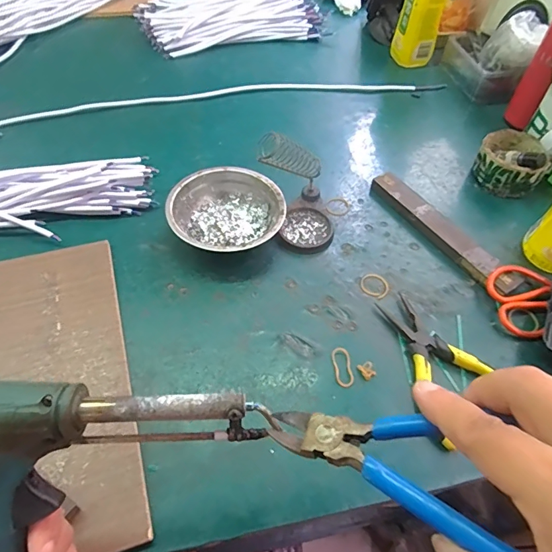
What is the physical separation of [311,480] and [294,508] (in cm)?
2.4

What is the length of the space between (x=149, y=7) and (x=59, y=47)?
0.567 ft

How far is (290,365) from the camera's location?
404 mm

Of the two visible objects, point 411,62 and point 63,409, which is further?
point 411,62

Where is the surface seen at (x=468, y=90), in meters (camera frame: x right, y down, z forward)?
(0.297, -0.287, 0.667)

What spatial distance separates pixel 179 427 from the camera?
0.364 meters

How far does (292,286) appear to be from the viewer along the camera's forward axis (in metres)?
0.456

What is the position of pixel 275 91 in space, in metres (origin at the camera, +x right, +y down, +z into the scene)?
(0.000, -0.277, 0.649)

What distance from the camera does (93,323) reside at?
0.409 metres

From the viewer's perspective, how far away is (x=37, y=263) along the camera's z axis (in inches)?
17.49

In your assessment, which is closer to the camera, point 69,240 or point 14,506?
point 14,506

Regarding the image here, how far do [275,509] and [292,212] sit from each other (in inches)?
12.26

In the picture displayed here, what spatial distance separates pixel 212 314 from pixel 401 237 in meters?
0.237

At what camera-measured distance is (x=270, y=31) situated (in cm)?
73.8

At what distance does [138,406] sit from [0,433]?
6.2cm

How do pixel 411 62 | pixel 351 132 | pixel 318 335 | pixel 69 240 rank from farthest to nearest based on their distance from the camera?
pixel 411 62, pixel 351 132, pixel 69 240, pixel 318 335

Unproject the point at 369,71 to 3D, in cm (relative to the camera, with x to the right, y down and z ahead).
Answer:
(15.6, -34.2, 72.0)

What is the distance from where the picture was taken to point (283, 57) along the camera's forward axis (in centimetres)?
72.3

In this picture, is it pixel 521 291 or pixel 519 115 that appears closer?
pixel 521 291

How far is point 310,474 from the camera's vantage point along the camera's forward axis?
346 millimetres

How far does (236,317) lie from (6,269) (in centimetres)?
24.2

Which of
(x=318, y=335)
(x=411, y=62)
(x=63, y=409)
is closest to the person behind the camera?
(x=63, y=409)

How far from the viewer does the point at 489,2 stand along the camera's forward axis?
28.21 inches
